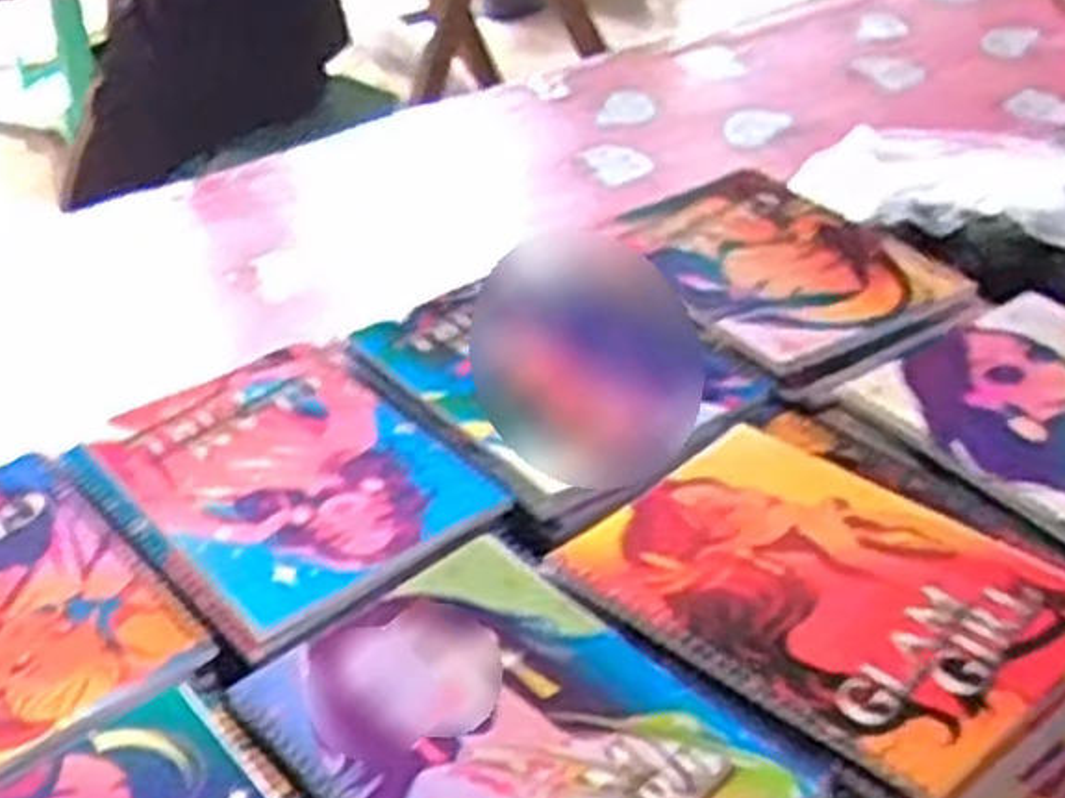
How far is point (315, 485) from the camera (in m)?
0.715
